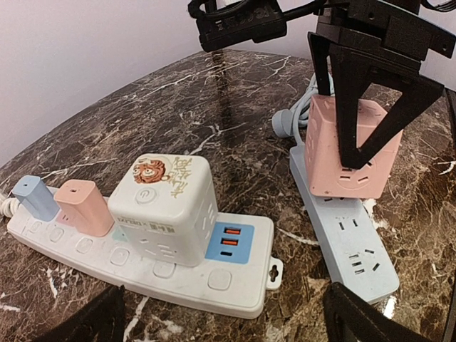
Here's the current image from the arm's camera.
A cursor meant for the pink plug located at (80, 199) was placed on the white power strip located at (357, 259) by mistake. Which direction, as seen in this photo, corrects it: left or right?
Left
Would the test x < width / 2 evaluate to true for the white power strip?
No
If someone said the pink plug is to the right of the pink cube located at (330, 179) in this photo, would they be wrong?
Yes
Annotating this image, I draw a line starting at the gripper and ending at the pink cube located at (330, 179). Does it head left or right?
Right
